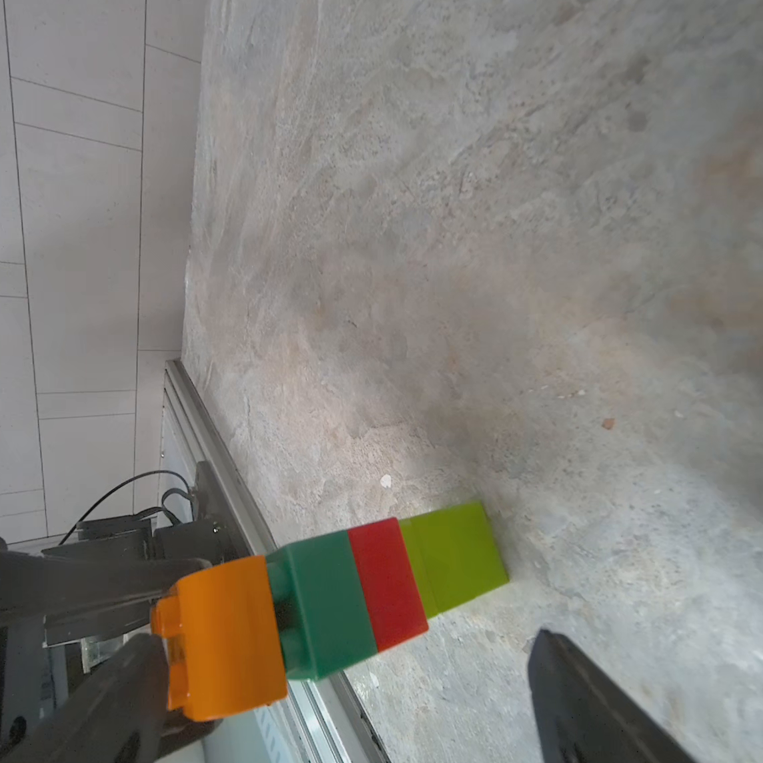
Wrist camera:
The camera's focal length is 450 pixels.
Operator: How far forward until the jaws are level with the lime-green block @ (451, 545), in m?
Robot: 0.065 meters
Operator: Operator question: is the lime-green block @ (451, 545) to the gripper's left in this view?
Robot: no
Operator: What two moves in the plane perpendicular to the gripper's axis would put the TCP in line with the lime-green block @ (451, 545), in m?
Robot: 0.039 meters to the right, 0.035 meters down
